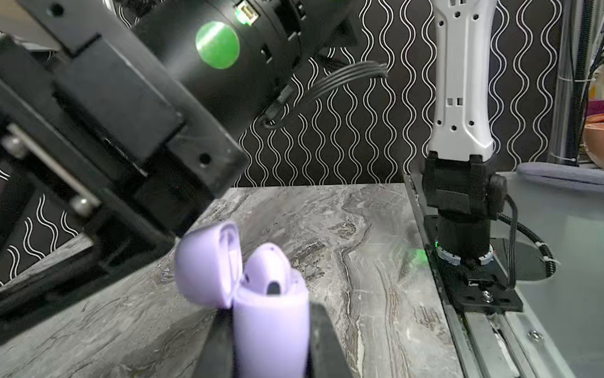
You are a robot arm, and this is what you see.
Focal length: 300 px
Q: Which sits closer to the camera, the lid near column 207, row 267 or the spot at column 377, row 161, in this frame?
A: The lid near column 207, row 267
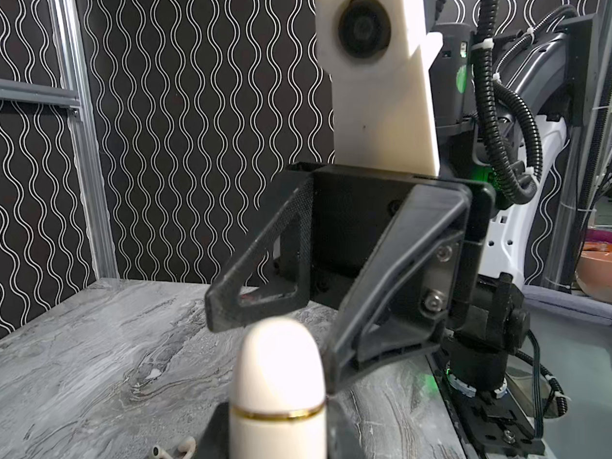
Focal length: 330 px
Q: Which sits closer to the camera, the closed cream case near column 279, row 366 or the spot at column 267, row 233, in this frame?
A: The closed cream case near column 279, row 366
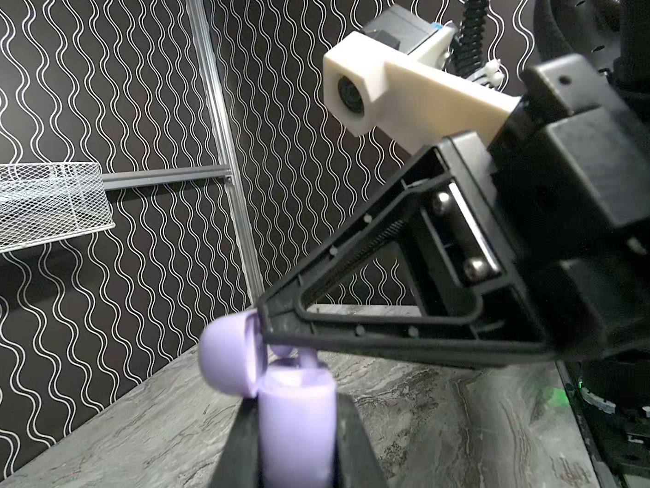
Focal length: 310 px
Q: Which sits closer to the camera, the marble table near column 466, row 434 or the spot at column 70, row 362, in this frame?
A: The marble table near column 466, row 434
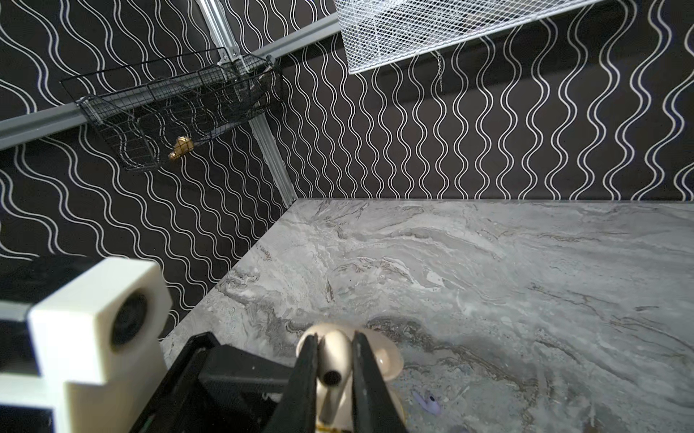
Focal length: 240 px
Q: Which sits closer to the camera, the table near column 488, row 262 or the spot at column 244, row 357, in this frame?
A: The spot at column 244, row 357
